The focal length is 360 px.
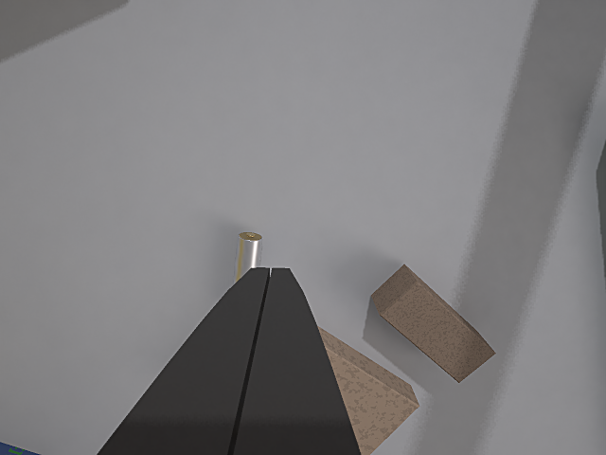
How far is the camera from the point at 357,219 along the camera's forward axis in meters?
0.210

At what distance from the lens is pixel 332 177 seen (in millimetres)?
203

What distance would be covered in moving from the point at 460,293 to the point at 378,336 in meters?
0.059

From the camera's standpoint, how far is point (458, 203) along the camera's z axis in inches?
8.21

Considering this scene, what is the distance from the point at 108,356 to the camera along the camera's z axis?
0.771ft

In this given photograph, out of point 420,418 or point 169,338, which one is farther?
point 420,418

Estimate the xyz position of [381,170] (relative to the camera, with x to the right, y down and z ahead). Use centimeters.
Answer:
(4.4, -3.2, 20.2)

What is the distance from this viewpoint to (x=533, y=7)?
179 mm

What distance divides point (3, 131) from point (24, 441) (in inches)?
8.53

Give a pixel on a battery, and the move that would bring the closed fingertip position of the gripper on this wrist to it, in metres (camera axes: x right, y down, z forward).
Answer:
(247, 253), offset (-0.020, -0.002, 0.074)

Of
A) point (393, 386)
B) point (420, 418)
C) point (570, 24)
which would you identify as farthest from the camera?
point (420, 418)

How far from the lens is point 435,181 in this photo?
0.204 meters

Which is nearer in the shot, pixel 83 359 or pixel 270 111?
pixel 270 111

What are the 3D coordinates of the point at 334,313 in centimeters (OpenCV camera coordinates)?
(2.0, 5.5, 22.9)

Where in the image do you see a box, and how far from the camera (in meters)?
(431, 324), 0.204 meters

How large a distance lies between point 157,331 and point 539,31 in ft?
0.904

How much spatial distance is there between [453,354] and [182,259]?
0.559 ft

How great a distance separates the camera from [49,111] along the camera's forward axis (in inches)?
7.43

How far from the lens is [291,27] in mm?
179
